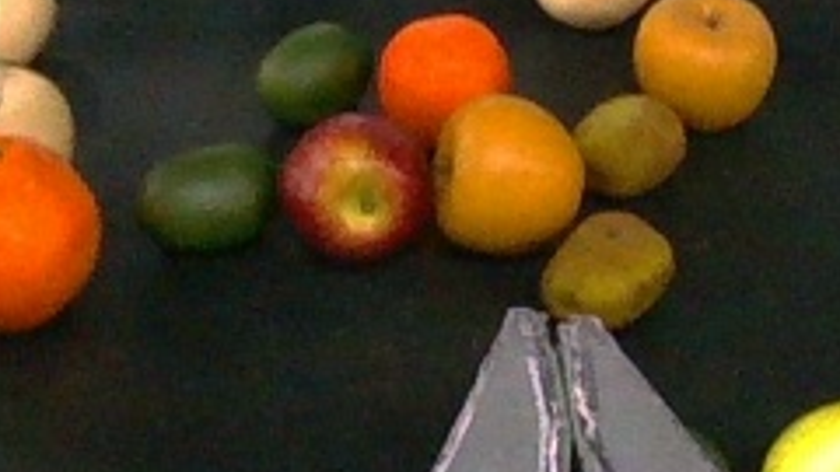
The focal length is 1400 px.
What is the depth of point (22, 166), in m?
0.692
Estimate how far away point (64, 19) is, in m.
0.988
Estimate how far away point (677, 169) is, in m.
0.825
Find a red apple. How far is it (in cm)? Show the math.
Position in the image: (351, 176)
Edges: (278, 187), (432, 187)
Apparent size = 432 − 278 = 154 px
True size ≈ 8.2 cm
Distance from the camera = focal length × true size / apparent size = 1400 × 8.2 / 154 = 74.5 cm
